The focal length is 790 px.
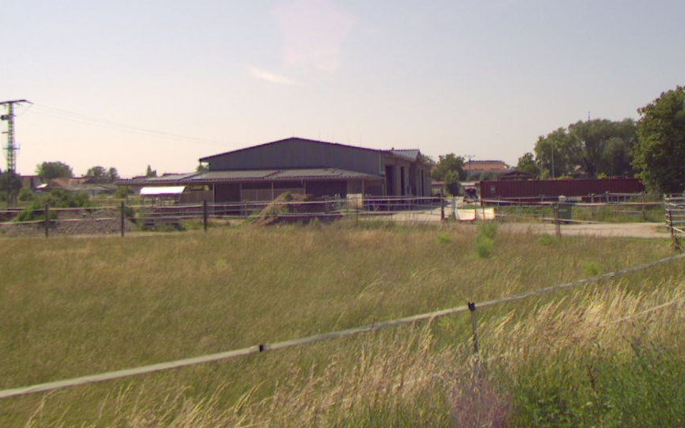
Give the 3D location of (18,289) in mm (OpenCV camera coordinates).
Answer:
(-8335, 1851, 20403)

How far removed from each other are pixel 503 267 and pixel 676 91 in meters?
40.8

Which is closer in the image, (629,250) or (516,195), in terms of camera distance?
(629,250)

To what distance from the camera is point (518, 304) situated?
15084 millimetres

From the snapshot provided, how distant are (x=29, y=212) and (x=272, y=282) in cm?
3068

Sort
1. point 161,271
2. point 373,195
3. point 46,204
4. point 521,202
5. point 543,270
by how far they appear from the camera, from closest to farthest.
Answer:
point 543,270 → point 161,271 → point 46,204 → point 521,202 → point 373,195

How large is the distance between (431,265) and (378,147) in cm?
5174

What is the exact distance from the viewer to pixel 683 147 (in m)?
54.8

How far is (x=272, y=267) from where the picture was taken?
2272cm

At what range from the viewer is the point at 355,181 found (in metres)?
67.0

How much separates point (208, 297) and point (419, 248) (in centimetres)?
985

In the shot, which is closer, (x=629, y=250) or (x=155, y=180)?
(x=629, y=250)

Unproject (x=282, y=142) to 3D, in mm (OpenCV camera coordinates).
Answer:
(-5612, -6544, 73672)

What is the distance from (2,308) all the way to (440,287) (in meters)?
9.30

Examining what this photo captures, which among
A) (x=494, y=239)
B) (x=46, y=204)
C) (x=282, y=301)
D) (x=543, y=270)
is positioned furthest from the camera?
(x=46, y=204)

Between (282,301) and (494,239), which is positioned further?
(494,239)

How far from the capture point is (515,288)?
1577cm

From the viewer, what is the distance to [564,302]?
1407 cm

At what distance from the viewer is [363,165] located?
237ft

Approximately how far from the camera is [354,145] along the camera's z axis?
72.1 meters

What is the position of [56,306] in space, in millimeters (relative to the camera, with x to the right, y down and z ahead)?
(-5639, 1743, 15657)

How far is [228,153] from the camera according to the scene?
74.7 meters

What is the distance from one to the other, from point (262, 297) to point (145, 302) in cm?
277
